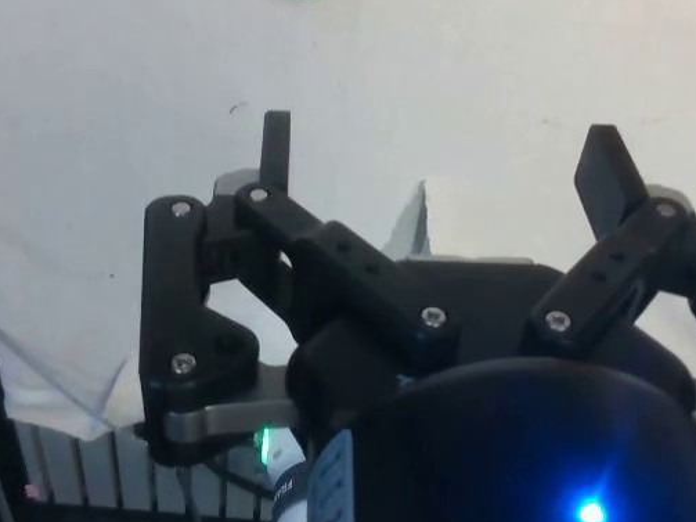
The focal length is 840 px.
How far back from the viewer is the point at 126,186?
66.4 cm

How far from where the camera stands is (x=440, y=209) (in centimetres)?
66.9

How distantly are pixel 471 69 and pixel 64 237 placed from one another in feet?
1.187

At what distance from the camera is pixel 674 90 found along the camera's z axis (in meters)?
0.591

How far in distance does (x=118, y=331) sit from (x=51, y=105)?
242 millimetres

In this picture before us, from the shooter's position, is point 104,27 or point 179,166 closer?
point 104,27

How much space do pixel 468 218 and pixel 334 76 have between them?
0.164m

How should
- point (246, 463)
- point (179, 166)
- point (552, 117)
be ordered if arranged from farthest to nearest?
point (246, 463) > point (179, 166) > point (552, 117)

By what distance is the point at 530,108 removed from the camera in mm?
604

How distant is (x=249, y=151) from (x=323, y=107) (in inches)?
2.73

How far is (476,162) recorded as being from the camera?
63.7 cm

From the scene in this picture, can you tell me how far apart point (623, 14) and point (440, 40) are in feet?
0.388

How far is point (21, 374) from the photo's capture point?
82.3 cm

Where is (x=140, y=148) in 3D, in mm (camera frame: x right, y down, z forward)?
(-158, -86, 640)

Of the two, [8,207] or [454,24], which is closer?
[454,24]

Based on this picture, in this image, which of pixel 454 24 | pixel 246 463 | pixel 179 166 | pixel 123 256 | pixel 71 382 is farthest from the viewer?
pixel 246 463

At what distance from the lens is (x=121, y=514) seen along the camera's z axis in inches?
38.37

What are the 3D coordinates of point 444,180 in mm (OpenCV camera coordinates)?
(75, -62, 650)

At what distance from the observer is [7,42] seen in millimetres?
581

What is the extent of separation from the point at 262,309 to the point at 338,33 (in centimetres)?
27.8

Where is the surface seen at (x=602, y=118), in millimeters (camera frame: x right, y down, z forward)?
(182, -102, 608)

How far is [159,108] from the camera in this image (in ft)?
2.015
